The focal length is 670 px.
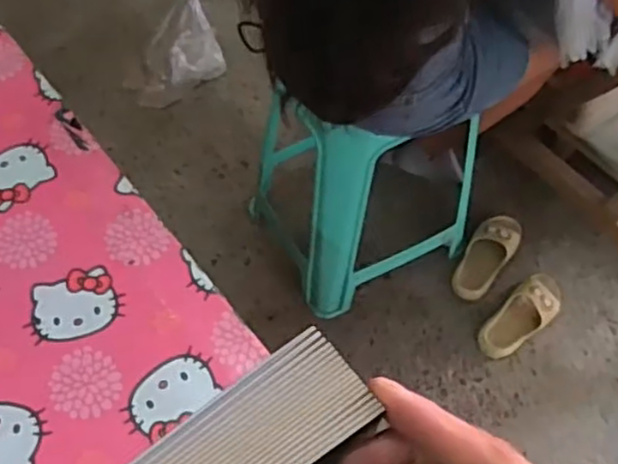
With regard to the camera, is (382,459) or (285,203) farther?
(285,203)

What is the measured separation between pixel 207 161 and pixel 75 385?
1.260m

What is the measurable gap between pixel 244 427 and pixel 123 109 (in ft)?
6.004

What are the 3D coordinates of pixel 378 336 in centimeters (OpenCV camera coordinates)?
(15.9, 24.0, 155.3)

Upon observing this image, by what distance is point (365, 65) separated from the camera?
876mm

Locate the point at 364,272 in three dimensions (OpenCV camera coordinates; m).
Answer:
(0.132, 0.096, 1.603)

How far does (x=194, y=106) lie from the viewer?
185.2 cm

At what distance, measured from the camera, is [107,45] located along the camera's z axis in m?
1.999

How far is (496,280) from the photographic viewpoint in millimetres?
1625

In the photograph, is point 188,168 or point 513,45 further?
point 188,168

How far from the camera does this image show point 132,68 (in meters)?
2.014

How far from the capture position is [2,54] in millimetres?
818

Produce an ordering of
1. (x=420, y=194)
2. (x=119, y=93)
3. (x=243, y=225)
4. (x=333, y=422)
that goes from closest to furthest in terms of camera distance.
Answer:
1. (x=333, y=422)
2. (x=420, y=194)
3. (x=243, y=225)
4. (x=119, y=93)

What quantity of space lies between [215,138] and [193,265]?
119.5 cm

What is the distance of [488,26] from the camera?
0.989 m

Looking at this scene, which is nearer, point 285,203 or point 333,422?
point 333,422

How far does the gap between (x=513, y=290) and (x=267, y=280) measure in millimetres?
585

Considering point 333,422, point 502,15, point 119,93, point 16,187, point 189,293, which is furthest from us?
point 119,93

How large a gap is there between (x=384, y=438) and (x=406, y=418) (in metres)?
0.013

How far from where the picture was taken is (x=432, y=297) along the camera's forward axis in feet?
5.201

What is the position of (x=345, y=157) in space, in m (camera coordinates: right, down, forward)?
(0.065, -0.132, 1.184)

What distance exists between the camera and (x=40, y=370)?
619 mm

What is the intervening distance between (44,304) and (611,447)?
127.3cm
